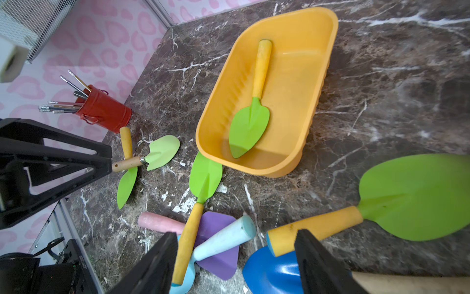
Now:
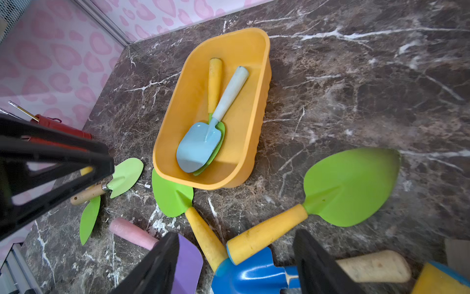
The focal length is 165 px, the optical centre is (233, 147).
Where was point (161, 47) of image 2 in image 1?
[205, 30]
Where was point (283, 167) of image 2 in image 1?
[334, 164]
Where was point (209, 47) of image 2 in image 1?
[261, 28]
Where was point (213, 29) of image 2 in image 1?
[262, 12]
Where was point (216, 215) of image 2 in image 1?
[252, 203]
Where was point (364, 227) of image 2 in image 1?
[437, 246]
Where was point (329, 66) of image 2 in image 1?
[404, 56]
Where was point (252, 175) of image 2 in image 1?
[297, 168]
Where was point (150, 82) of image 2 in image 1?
[192, 64]
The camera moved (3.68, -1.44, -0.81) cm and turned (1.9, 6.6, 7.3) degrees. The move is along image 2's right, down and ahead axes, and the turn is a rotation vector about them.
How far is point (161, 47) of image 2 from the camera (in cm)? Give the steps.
In image 1: (205, 30)
Lens distortion: small, but non-square pixels can throw off triangulation
Depth: about 51.6 cm
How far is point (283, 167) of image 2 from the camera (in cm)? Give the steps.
In image 1: (334, 164)
Lens distortion: small
Corrected for the turn = (334, 164) rotated by (-1.9, -6.6, -7.3) degrees = (311, 157)
Shift in x = 311 - 283 = 28 px
Pixels from centre = 311 - 233 = 78 px
Depth = (focal length * move right - pixels from centre * move ahead) / shift = (165 * 3.68 - 78 * (-0.81)) / 28 = (607.2 - (-63.18)) / 28 = 670.38 / 28 = 23.9 cm
